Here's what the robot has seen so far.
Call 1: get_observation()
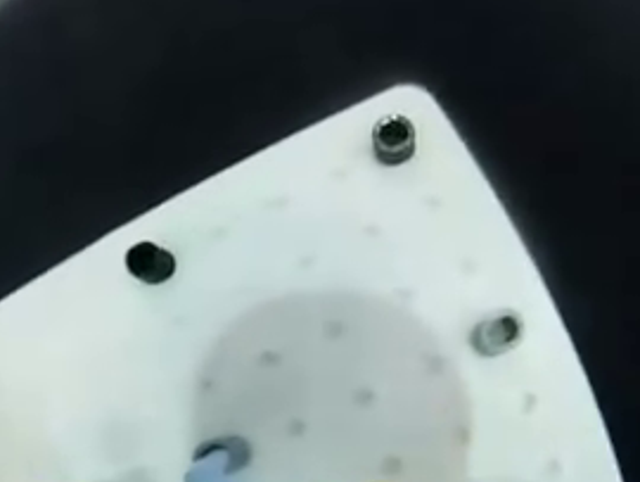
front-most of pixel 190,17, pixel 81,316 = Pixel 81,316
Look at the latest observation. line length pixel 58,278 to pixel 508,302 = 14 cm
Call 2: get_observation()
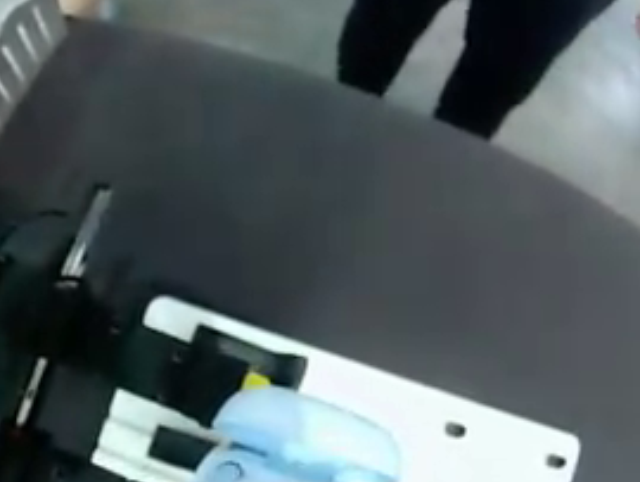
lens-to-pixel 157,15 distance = 128 cm
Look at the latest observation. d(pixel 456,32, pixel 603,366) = 126 cm
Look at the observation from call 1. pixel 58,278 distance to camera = 15 cm
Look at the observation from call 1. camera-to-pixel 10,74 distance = 20 cm
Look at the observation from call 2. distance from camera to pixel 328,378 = 28 cm
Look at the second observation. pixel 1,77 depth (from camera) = 29 cm
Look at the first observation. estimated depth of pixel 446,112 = 15 cm
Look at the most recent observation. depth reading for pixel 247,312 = 29 cm
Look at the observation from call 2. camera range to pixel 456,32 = 134 cm
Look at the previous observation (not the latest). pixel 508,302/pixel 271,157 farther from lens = Pixel 271,157
